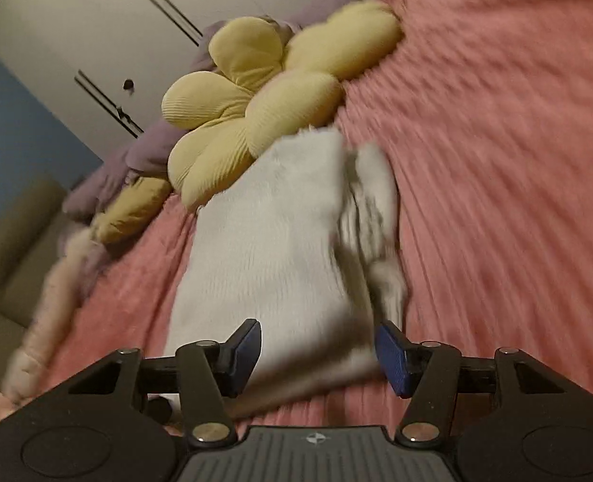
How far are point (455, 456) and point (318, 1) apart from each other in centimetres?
125.4

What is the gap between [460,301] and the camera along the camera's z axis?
15.4 cm

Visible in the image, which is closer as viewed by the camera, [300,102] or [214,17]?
[300,102]

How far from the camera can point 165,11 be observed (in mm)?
1734

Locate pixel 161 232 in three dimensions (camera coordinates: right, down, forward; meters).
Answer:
(-0.292, -0.019, 0.731)

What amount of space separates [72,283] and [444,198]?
1076 mm

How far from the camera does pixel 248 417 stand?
0.19 meters

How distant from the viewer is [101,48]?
1860 millimetres

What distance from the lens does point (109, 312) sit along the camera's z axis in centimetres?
65.0

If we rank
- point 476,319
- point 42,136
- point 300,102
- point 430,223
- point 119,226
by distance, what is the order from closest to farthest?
point 476,319 → point 430,223 → point 300,102 → point 119,226 → point 42,136

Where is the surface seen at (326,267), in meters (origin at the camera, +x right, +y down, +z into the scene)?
(0.015, 0.013, 0.180)

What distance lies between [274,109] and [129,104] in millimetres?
2183

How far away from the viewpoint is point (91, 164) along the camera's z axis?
2.35 metres

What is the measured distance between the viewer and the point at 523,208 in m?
0.15

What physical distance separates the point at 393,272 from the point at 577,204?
0.11 m

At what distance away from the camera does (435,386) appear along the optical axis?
0.07 m

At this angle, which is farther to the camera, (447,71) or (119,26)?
(119,26)

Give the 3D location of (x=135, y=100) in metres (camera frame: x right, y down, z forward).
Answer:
(-1.111, -0.954, 2.130)

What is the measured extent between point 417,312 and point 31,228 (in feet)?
6.51

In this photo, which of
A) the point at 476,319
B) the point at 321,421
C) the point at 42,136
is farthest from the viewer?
the point at 42,136

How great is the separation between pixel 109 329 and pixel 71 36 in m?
2.30

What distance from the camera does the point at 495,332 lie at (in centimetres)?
12.9

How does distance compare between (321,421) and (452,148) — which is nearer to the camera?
(321,421)
